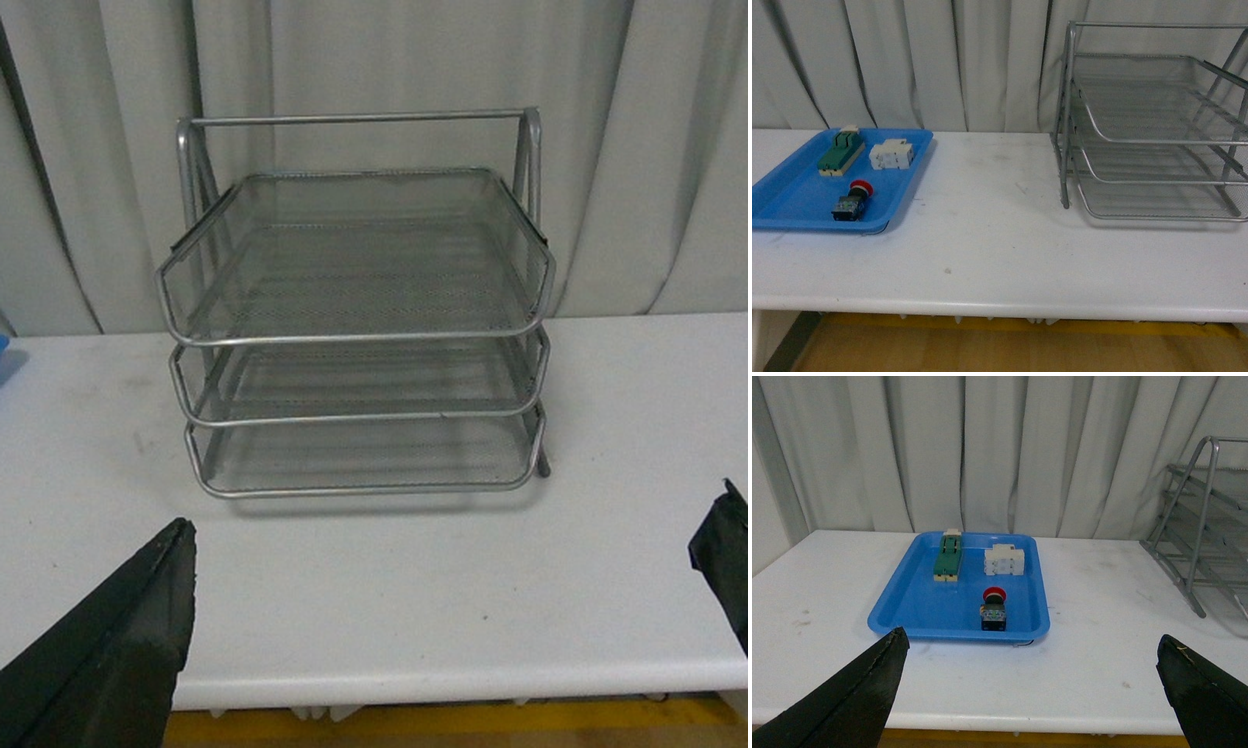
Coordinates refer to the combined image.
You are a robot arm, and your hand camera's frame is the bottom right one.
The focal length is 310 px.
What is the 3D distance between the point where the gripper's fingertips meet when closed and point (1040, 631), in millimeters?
341

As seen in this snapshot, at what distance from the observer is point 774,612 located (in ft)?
1.621

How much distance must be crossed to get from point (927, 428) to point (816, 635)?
1.356 feet

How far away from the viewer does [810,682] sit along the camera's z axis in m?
0.386

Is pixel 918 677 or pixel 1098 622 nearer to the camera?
pixel 918 677

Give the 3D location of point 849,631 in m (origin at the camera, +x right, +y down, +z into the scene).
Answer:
(-0.225, 0.097, 0.463)

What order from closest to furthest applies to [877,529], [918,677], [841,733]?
[841,733] → [918,677] → [877,529]

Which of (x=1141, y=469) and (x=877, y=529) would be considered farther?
(x=877, y=529)

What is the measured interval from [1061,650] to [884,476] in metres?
0.489

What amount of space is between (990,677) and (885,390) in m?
0.533

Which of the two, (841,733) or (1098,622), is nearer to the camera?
(841,733)

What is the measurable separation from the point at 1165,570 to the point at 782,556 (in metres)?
0.800

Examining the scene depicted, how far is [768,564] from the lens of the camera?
2.075ft

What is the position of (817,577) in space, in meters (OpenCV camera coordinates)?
(-0.347, 0.020, 0.584)

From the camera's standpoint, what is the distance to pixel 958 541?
631mm

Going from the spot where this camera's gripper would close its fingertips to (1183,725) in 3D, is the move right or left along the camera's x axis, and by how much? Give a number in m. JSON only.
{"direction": "right", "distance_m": 0.043}

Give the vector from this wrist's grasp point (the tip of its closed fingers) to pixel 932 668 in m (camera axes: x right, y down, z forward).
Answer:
(-0.097, 0.112, 0.307)

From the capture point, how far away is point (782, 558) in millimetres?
639

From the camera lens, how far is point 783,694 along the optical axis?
372 mm

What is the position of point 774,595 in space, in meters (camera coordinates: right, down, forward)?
(-0.393, 0.051, 0.533)

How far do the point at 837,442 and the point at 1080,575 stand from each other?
1.825ft

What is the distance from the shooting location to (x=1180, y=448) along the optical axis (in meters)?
0.617

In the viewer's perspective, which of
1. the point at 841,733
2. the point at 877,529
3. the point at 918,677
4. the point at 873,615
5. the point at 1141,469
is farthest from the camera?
the point at 877,529

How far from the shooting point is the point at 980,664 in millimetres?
416

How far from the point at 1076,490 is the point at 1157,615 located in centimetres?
30.7

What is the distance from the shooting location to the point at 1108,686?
393 mm

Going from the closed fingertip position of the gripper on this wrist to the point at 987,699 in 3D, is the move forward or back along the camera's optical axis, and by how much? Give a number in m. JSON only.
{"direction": "forward", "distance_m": 0.269}
